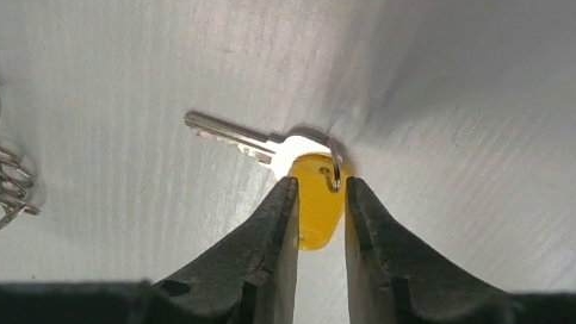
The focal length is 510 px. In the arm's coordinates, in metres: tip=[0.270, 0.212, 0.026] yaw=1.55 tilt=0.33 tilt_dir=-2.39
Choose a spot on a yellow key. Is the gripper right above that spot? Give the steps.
Yellow key: pixel (323, 203)
Going straight down, the gripper lands at: (332, 149)
Offset right in the image ≈ -0.003 m
Offset up in the image ≈ -0.022 m
Image right, in the arm's axes = (cos(yaw), sin(yaw)) = (cos(1.55), sin(1.55)) = (0.021, 1.000)
Image up, in the arm's axes = (-sin(yaw), cos(yaw)) = (-1.000, 0.021)
Move = offset right × image right + offset up × image up = -0.003 × (0.021, 1.000) + (-0.022) × (-1.000, 0.021) = (0.022, -0.003) m
New position = tip + move = (0.270, 0.212) + (0.022, -0.003) = (0.292, 0.209) m
Length of the move = √(0.022² + (-0.003)²) = 0.022 m
Lined up (within 0.02 m)? 0.022 ≥ 0.02, so no
